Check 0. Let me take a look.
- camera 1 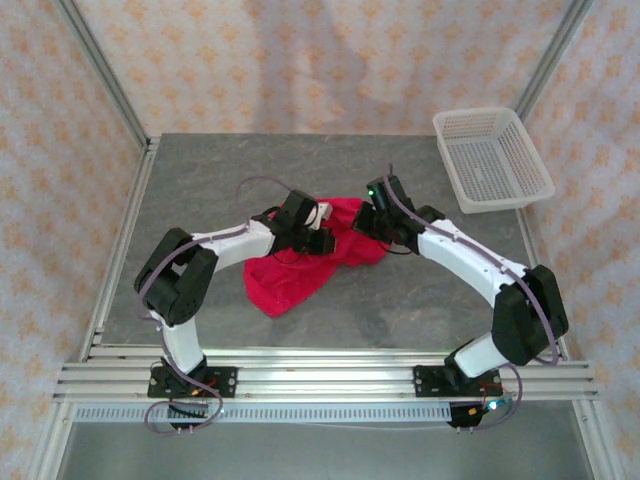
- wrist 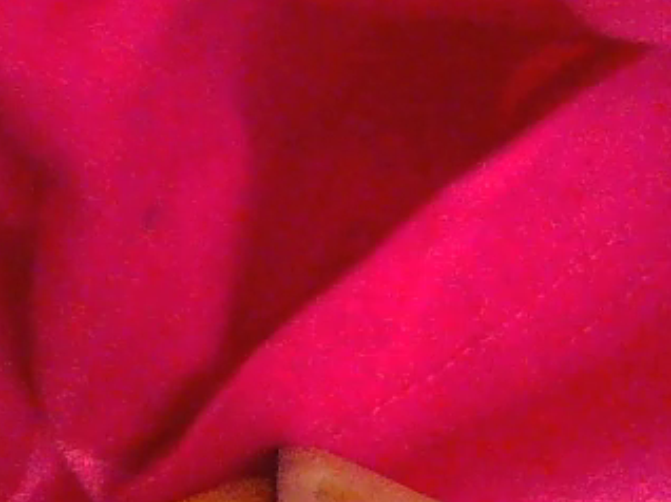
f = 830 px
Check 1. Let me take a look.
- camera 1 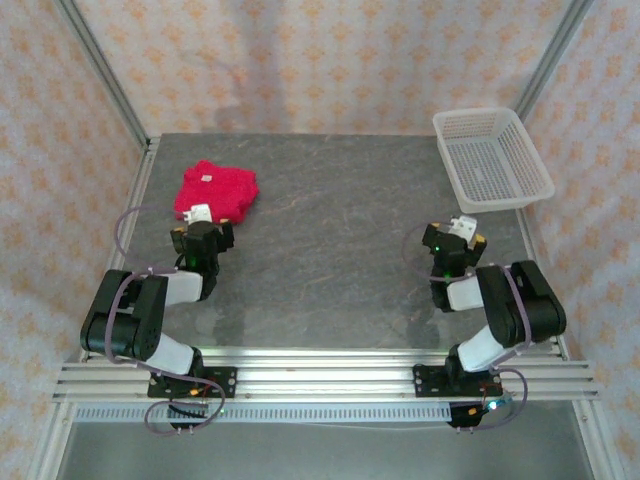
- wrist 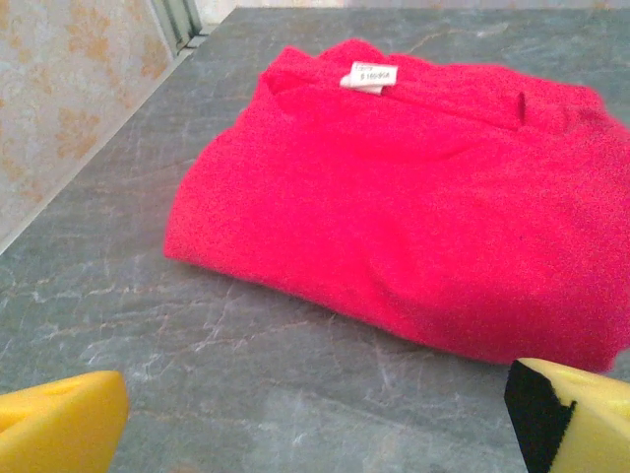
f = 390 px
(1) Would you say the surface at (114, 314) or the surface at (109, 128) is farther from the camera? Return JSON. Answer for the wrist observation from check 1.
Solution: {"value": "surface at (109, 128)"}
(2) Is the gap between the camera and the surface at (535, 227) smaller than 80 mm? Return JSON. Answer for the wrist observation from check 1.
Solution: {"value": false}
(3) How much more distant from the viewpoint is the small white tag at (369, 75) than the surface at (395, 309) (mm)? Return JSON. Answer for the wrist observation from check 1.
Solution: {"value_mm": 52}
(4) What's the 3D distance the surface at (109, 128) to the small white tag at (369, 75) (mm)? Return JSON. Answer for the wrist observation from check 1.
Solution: {"value_mm": 303}
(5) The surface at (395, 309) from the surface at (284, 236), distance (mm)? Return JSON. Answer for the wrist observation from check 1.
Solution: {"value_mm": 57}
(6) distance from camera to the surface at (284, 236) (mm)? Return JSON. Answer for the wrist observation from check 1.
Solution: {"value_mm": 174}
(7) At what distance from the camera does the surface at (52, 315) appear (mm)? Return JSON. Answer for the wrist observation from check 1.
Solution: {"value_mm": 202}
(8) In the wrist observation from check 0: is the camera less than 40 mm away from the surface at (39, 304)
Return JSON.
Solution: {"value": false}
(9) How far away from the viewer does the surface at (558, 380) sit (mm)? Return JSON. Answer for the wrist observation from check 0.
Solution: {"value_mm": 122}
